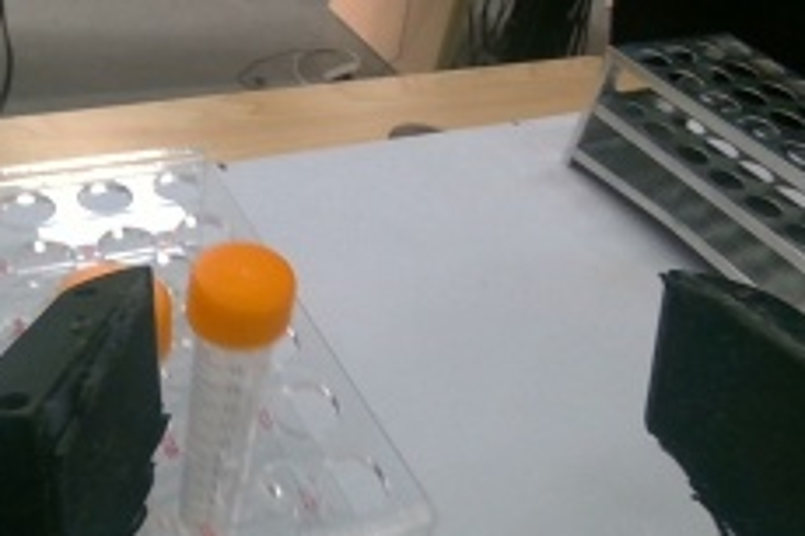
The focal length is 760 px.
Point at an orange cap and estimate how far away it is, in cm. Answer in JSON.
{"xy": [243, 282], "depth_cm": 14.5}
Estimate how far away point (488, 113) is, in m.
0.519
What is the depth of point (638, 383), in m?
0.322
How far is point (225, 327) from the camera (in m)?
0.143
